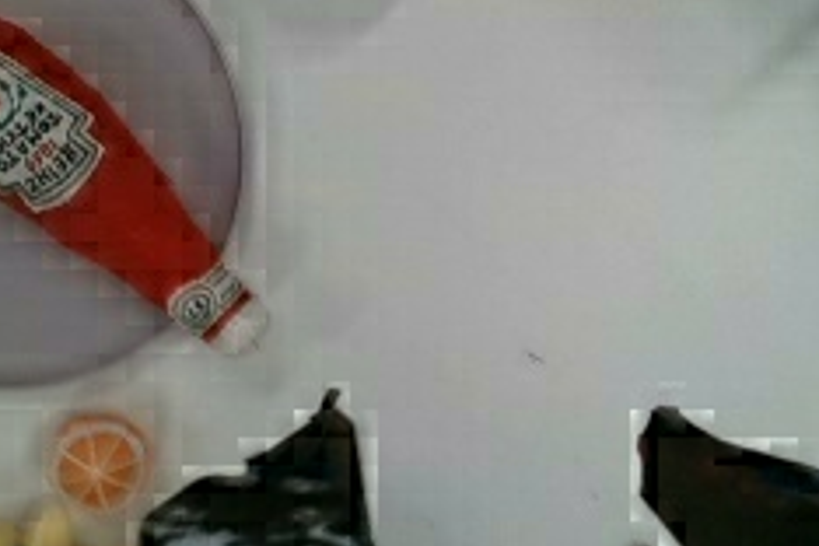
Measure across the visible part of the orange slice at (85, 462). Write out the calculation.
Actual size ≈ 5.1 cm
Opposite edges: (50, 462), (152, 462)
Apparent size = 152 − 50 = 102 px
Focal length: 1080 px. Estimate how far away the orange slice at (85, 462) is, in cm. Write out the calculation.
Distance from the camera = focal length × actual size ÷ apparent size = 1080 × 5.1 ÷ 102 = 54.0 cm
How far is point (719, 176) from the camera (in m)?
0.55
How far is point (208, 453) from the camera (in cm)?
54.6
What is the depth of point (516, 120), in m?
0.55
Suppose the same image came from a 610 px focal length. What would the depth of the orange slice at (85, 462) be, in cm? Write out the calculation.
Distance from the camera = focal length × actual size ÷ apparent size = 610 × 5.1 ÷ 102 = 30.5 cm
